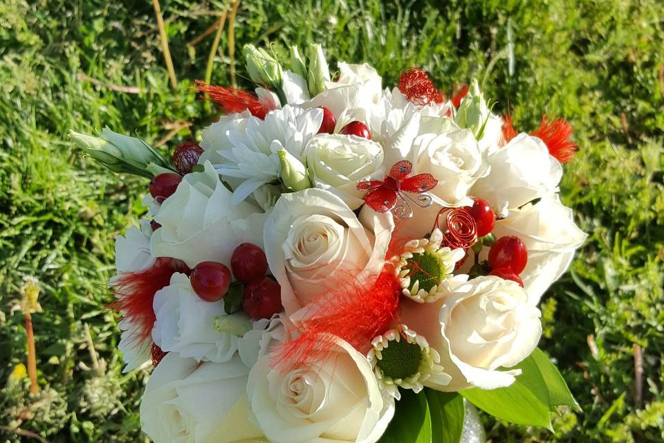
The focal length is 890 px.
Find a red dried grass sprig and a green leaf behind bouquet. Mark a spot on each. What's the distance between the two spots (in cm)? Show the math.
Red dried grass sprig: pixel (343, 318), depth: about 35.0 cm
Green leaf behind bouquet: pixel (526, 394), depth: about 40.1 cm
Gap across the image: about 9.2 cm
Depth gap = 40.1 - 35.0 = 5.1 cm
Distance = sqrt(gap across the image^2 + depth gap^2) = sqrt(9.2^2 + 5.1^2) = 10.5 cm
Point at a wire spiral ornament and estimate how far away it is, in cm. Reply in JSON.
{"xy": [457, 228], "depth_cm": 36.5}
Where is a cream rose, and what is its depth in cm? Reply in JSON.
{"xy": [478, 331], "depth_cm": 35.3}
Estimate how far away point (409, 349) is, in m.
0.36
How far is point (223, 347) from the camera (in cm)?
36.5
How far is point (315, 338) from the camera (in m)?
0.35
